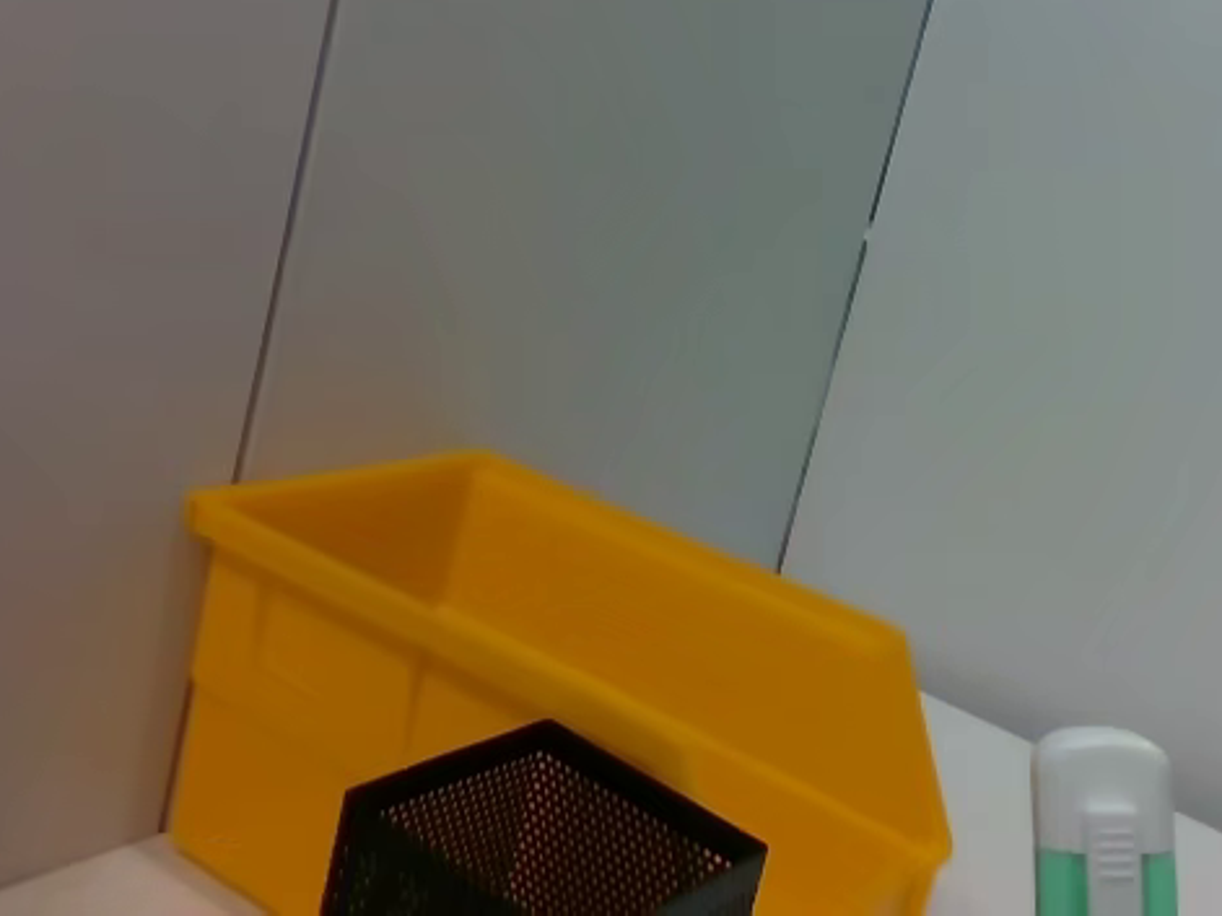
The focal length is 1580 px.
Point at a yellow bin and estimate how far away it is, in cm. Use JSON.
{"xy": [408, 611], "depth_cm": 43.9}
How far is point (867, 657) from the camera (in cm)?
51.2
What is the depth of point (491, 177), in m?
0.564
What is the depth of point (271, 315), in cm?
49.3
